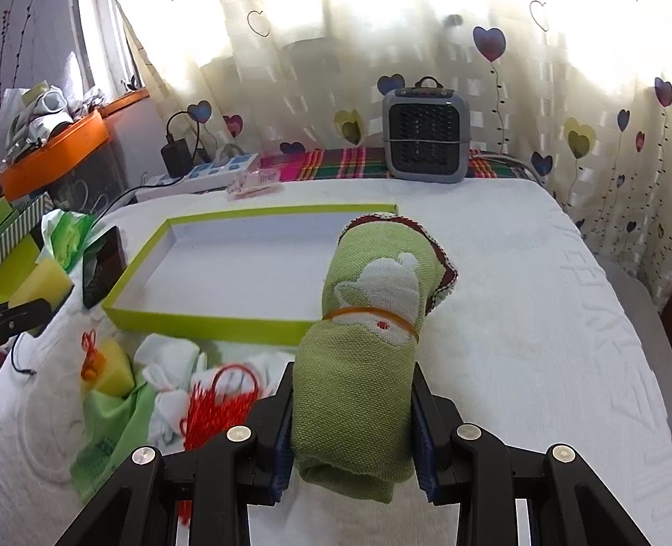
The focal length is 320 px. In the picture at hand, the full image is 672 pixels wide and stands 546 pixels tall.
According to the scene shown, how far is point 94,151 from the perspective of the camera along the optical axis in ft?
1.710

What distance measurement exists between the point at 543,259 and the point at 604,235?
1.689ft

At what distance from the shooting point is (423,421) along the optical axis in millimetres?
80

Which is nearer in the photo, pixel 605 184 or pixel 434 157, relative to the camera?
pixel 434 157

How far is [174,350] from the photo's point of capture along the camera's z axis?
0.691ft

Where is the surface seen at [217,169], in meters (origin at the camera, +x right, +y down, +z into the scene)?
(-0.210, -0.185, 0.526)

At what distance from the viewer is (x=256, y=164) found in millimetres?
541

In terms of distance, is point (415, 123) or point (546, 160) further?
point (546, 160)

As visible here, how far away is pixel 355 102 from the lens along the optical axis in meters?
0.499

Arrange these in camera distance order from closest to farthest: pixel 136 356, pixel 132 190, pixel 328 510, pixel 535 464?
pixel 535 464
pixel 328 510
pixel 136 356
pixel 132 190

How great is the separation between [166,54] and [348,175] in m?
0.410

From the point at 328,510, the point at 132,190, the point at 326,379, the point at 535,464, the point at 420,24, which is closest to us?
the point at 535,464

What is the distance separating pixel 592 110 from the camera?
0.382 meters

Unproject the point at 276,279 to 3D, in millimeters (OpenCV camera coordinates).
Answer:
(-55, 6, 296)

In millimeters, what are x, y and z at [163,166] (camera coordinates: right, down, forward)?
(-387, -242, 623)

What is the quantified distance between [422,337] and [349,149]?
1.404ft

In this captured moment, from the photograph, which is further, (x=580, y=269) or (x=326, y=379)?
(x=580, y=269)

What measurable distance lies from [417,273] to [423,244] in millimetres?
16

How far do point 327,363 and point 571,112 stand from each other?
60.9 centimetres

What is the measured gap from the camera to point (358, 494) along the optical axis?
0.085 m

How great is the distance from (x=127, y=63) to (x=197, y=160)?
38.0 centimetres

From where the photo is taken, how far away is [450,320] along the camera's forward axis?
0.789ft

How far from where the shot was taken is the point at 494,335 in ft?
0.733
